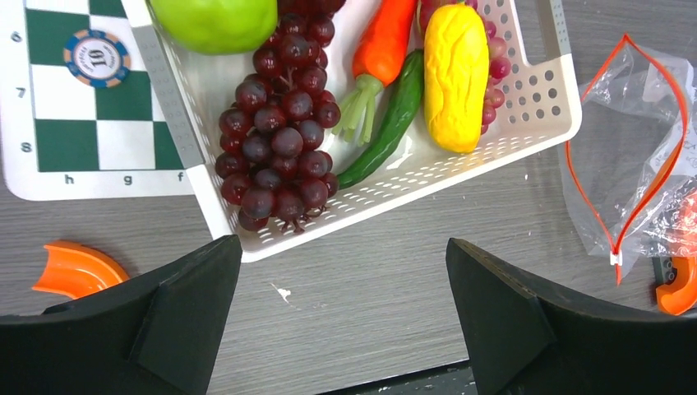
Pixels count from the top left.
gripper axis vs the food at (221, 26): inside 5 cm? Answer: No
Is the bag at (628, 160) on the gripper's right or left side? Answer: Right, that's it.
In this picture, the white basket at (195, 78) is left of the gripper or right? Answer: Left, no doubt.
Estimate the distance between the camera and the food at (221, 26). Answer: I'd estimate 19.8 cm.
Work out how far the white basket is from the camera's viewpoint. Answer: The depth is 26.9 cm.
